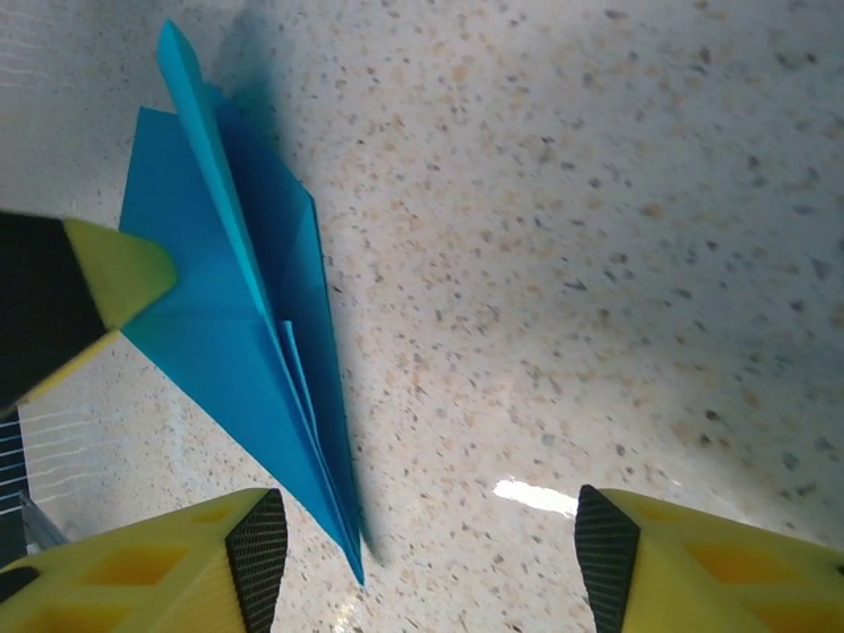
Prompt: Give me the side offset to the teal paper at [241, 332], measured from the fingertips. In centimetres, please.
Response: 6.5 centimetres left

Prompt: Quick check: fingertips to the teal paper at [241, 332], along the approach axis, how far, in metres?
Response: 0.091 metres

